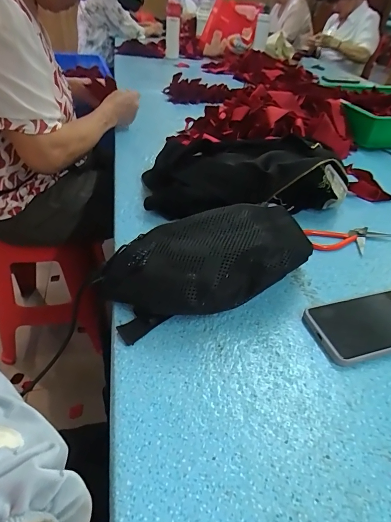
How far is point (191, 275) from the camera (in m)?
0.352
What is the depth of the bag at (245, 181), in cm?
59.4
